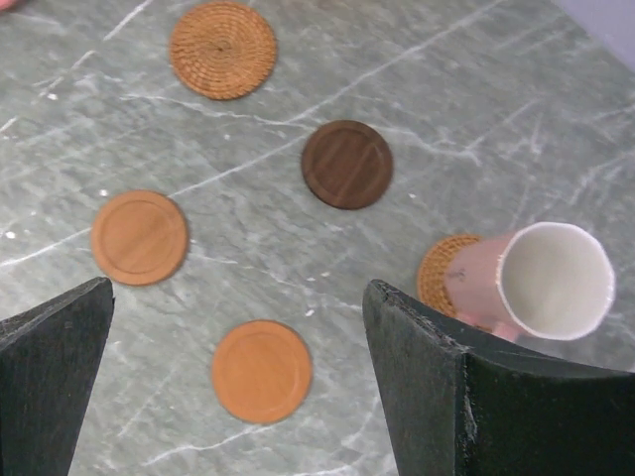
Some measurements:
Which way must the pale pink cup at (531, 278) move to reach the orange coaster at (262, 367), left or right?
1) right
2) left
2)
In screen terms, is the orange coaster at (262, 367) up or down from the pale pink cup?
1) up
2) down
2)
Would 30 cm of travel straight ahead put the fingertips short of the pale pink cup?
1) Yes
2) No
2)
